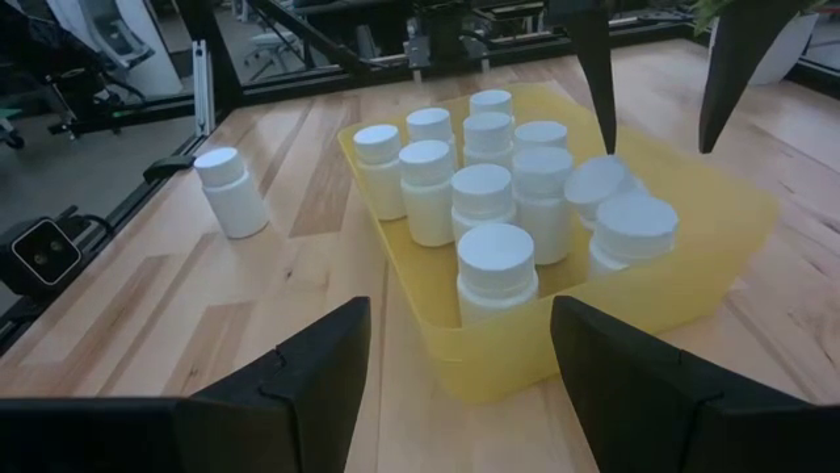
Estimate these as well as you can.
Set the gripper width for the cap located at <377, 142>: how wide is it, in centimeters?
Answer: 3.3 centimeters.
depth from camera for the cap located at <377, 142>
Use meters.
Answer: 0.321 meters.
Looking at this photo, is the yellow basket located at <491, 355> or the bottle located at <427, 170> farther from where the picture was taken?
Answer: The bottle.
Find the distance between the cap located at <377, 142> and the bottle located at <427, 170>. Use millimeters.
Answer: 58 millimeters.
